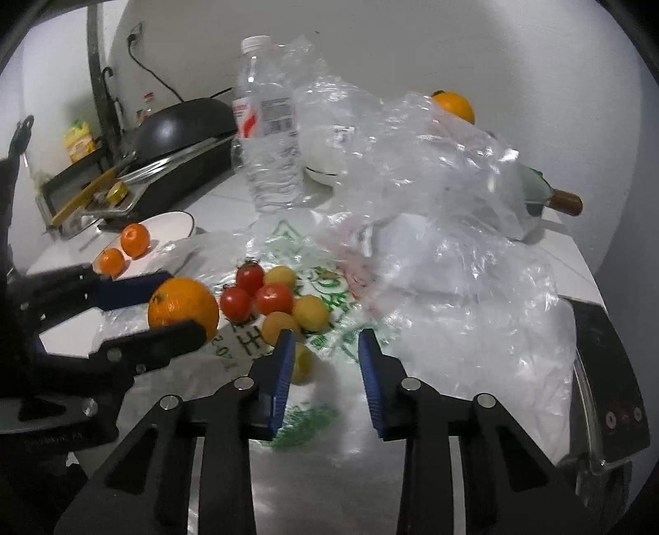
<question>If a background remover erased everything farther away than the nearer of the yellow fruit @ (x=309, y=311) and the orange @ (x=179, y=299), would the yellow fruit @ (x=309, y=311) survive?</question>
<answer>no</answer>
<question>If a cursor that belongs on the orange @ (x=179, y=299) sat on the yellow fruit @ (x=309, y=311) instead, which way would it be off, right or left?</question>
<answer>right</answer>
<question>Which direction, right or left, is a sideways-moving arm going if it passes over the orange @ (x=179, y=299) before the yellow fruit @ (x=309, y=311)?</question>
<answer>right</answer>
